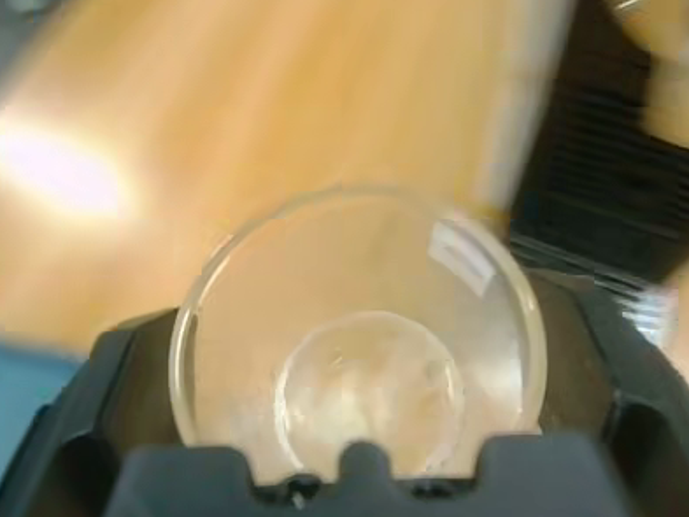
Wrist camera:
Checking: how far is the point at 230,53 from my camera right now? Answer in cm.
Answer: It's 36 centimeters away.
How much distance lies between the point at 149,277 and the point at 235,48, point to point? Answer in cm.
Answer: roughly 17 centimeters
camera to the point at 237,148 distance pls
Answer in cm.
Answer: I'd say 32 centimeters.
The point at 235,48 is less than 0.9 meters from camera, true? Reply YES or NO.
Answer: YES
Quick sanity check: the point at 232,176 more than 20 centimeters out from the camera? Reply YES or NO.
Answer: YES
